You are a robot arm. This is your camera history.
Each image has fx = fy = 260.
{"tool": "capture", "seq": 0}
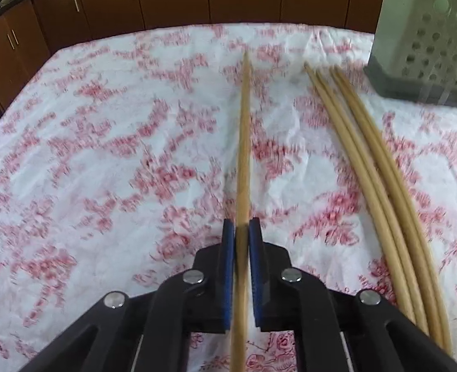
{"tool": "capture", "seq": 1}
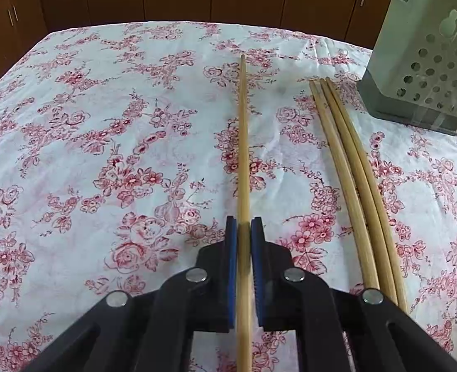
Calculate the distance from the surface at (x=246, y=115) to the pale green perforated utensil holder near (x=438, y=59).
about 16.8 centimeters
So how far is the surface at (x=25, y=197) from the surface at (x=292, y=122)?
about 19.7 centimeters
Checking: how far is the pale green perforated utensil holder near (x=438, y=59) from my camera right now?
about 13.2 centimeters
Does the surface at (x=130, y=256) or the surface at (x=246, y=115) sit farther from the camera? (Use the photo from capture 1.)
the surface at (x=246, y=115)
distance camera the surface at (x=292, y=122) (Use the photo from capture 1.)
about 18.0 centimeters
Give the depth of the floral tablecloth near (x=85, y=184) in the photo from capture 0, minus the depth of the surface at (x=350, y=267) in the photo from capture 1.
3.6 centimeters
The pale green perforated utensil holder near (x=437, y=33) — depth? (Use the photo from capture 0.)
about 12.9 centimeters
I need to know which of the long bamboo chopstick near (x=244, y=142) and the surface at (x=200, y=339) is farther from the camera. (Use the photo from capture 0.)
the long bamboo chopstick near (x=244, y=142)
